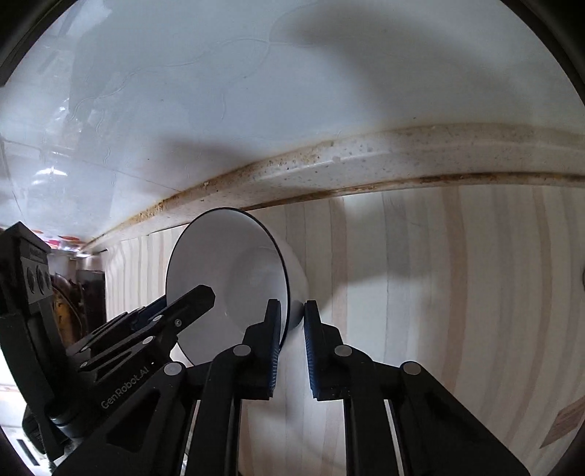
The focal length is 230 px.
Input: Determine whether the spot at pixel (205, 340) is positioned at a distance of less than 3.2 inches from the camera.
a. Yes
b. No
Output: b
Input: distance camera the spot at pixel (114, 259)
a. 14 inches
b. 8 inches
Output: a
Input: Estimate how far from the lens the spot at pixel (133, 127) is. A rough figure will do.
Output: 3 inches
Input: How far back from the lens is the spot at pixel (259, 200)?
a. 2 inches
b. 7 inches
c. 14 inches
d. 4 inches
Output: b
Input: Please report the distance between the lens and the spot at pixel (112, 313).
a. 2 inches
b. 4 inches
c. 14 inches
d. 8 inches
Output: c
Input: I'd like to know which is nearer the camera: the spot at pixel (389, 96) or the spot at pixel (279, 193).
a. the spot at pixel (279, 193)
b. the spot at pixel (389, 96)
Output: b
Input: Give the 3D distance separating the spot at pixel (112, 313) and the spot at pixel (114, 259).
a. 12 inches
b. 5 inches
c. 8 inches
Output: b
